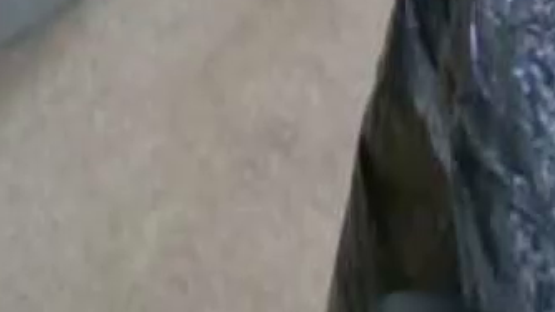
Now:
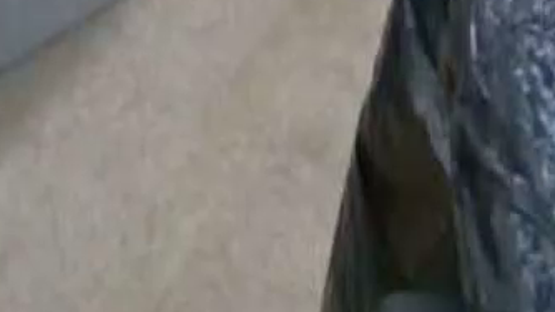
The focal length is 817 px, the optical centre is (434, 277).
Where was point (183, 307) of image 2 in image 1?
[148, 306]
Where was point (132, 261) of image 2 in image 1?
[96, 260]
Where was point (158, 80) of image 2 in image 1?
[123, 76]
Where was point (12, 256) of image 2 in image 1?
out of view
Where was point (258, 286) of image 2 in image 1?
[225, 282]
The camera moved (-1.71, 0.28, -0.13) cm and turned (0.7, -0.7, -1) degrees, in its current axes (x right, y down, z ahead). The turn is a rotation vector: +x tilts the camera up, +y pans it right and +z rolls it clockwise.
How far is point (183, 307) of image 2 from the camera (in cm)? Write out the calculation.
Same point in image 1: (148, 306)
Lens distortion: small, but non-square pixels can throw off triangulation
Estimated depth ≈ 58.8 cm
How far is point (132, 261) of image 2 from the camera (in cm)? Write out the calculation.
Same point in image 1: (96, 260)
Lens distortion: small
Without the rotation = (96, 260) rotated by (-0.7, 0.7, 1) degrees = (108, 264)
Disparity in x = 108 - 132 = -24 px
Pixels from centre = 108 - 434 = -326 px
Depth = (focal length · move right - pixels from centre · move ahead) / disparity = (817 · (-1.71) - (-326) · (-0.13)) / (-24) = (-1397.07 - 42.38) / (-24) = -1439.45 / (-24) = 60.0 cm
